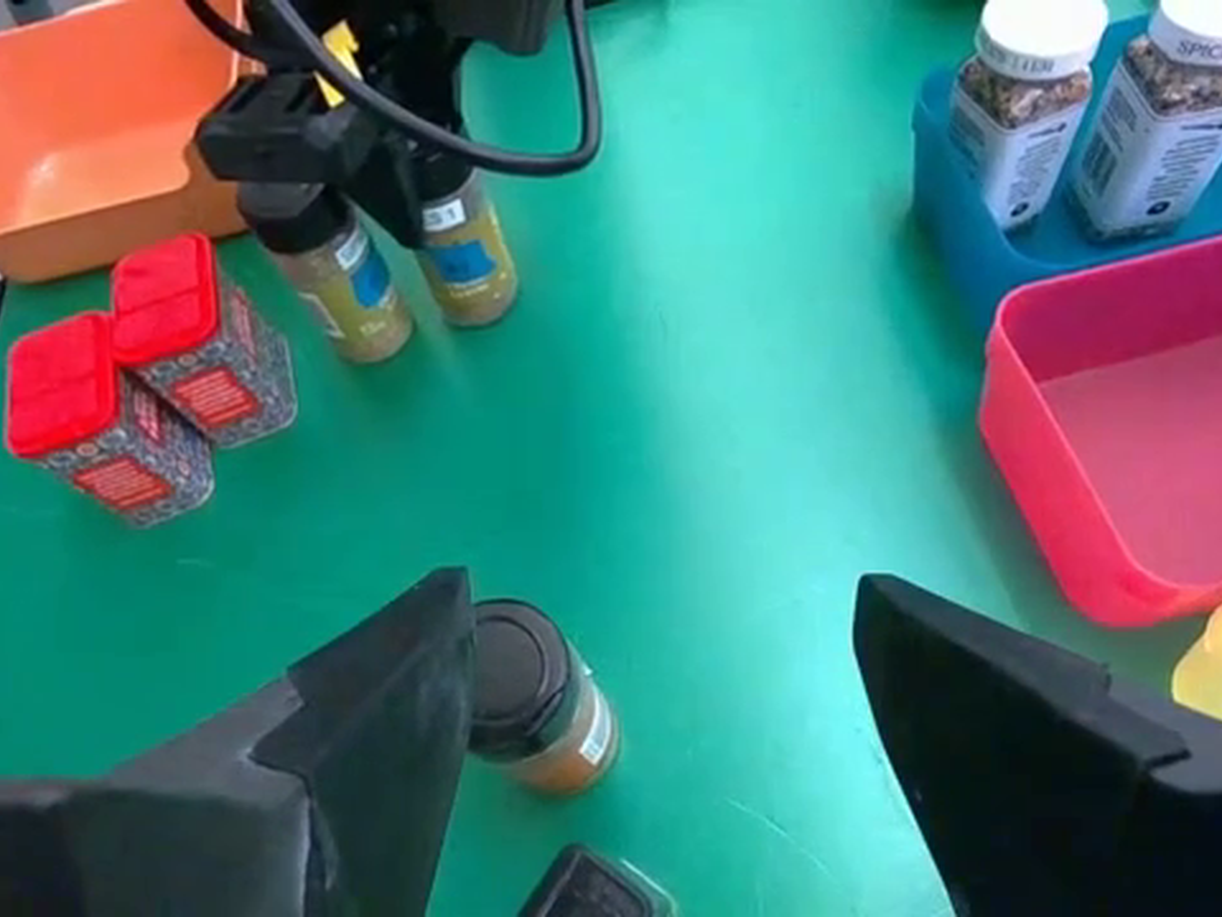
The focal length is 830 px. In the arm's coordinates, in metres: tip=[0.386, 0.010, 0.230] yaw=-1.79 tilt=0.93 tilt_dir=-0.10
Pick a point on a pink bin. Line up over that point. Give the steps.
Pink bin: pixel (1190, 403)
Spot straight below the gripper: (723, 849)
Offset right in the picture ~ 0.212 m
Offset up in the picture ~ 0.169 m
Picture right, in the arm's axes = (cos(yaw), sin(yaw)) = (cos(-1.79), sin(-1.79)) = (-0.217, -0.976)
Picture up, in the arm's axes = (-sin(yaw), cos(yaw)) = (0.976, -0.217)
Move = offset right * picture right + offset up * picture up = 0.212 * (-0.217, -0.976) + 0.169 * (0.976, -0.217) = (0.119, -0.244) m
Goal = tip + move = (0.386, 0.010) + (0.119, -0.244) = (0.505, -0.234) m
Length of the move = sqrt(0.119**2 + (-0.244)**2) = 0.271 m
Lined up to begin with (within 0.02 m)? 0.271 >= 0.02, so no
